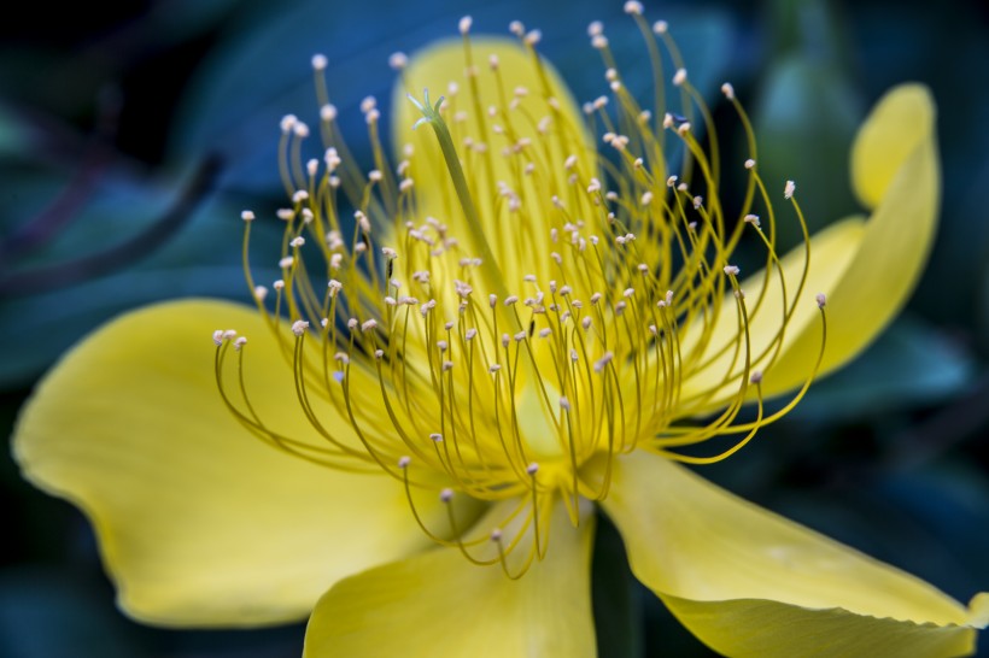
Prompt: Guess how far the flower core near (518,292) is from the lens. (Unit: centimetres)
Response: The flower core near (518,292) sits about 12.9 cm away.

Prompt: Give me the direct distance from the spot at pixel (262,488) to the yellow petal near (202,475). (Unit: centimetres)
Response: Close to 0.4 cm.

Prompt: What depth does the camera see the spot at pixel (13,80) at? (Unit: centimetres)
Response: Estimated at 16.1 cm.

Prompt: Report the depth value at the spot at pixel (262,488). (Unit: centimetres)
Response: I'd estimate 12.5 cm.

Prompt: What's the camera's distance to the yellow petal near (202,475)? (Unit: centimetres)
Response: 12.4 cm from the camera.

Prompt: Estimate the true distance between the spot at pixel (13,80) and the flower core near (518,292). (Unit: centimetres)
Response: ~5.6 cm

